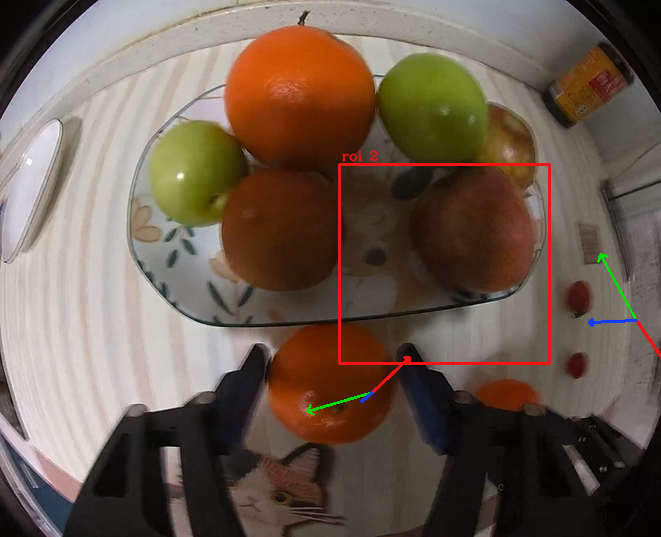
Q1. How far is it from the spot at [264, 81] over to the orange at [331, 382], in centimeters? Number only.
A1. 12.7

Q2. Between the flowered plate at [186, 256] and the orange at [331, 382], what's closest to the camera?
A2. orange

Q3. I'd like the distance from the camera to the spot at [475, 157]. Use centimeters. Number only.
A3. 9.9

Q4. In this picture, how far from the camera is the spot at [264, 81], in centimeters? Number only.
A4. 7.6

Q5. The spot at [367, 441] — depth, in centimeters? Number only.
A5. 14.0

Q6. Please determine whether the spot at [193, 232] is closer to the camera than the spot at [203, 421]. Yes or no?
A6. No.

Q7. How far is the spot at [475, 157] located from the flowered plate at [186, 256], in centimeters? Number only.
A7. 16.2

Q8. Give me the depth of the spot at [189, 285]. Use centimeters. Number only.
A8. 12.0

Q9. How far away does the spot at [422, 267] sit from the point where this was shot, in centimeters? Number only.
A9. 13.9

